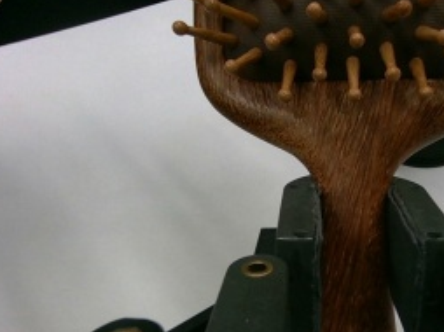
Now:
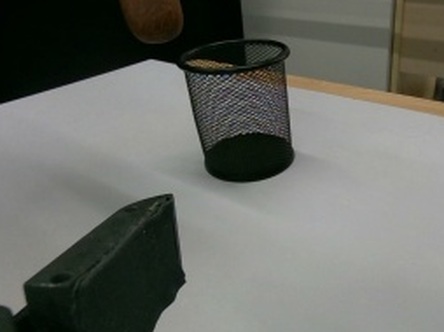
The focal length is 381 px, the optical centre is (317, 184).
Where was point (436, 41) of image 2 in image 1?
out of view
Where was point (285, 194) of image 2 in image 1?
out of view
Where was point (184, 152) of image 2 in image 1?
hidden
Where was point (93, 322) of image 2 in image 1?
on the gripper
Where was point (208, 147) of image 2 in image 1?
hidden
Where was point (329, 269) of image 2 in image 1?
out of view
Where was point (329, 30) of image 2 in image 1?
out of view
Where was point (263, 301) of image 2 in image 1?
out of view
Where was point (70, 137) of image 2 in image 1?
hidden
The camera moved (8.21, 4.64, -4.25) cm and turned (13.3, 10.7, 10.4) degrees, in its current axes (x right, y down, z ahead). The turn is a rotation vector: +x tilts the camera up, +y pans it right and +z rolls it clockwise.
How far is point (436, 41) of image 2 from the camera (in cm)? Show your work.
Same point in image 1: out of view, so can't triangulate
Estimated depth: about 139.4 cm
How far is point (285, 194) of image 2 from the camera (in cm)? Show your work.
Same point in image 1: out of view, so can't triangulate
Estimated depth: about 30.8 cm
